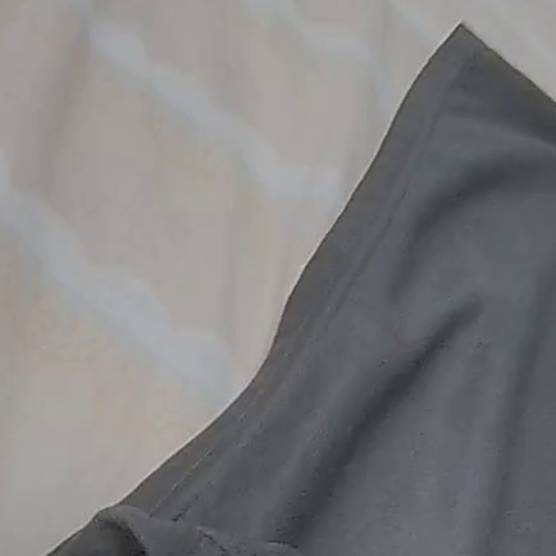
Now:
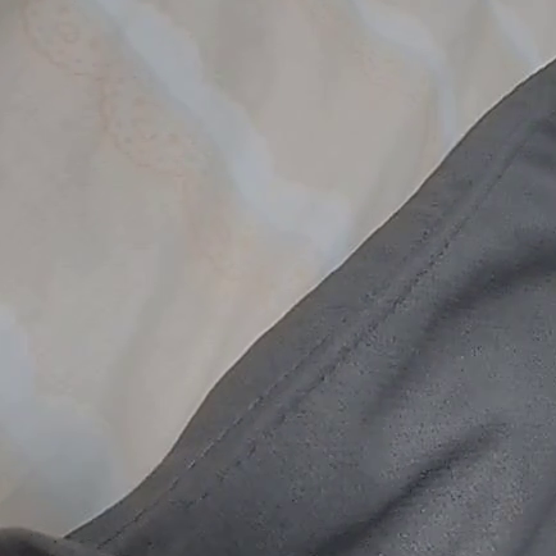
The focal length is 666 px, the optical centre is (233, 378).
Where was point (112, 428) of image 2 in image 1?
[228, 343]
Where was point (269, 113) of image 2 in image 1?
[264, 121]
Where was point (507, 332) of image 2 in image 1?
[468, 235]
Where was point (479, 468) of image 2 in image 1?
[474, 328]
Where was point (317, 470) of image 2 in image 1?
[366, 343]
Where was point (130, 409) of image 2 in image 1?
[235, 329]
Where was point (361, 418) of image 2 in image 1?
[385, 306]
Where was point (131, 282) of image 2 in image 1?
[211, 249]
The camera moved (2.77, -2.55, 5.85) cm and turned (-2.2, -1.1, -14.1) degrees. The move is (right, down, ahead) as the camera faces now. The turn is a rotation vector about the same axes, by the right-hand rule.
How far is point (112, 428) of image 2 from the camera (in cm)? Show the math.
Same point in image 1: (228, 343)
Lens distortion: small
With the camera's turn undone = (228, 343) rotated by (2.2, 1.1, 14.1) degrees = (253, 319)
Disparity in x = 253 - 112 = 141 px
Pixels from centre = 253 - 233 = 20 px
Depth = (focal length × move right - pixels from centre × move ahead) / disparity = (666 × 2.77 - 20 × 5.85) / 141 = (1844.82 - 117) / 141 = 1727.82 / 141 = 12.3 cm
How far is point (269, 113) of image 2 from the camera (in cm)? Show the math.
Same point in image 1: (264, 121)
Lens distortion: too large to triangulate
Depth ≈ 15.5 cm
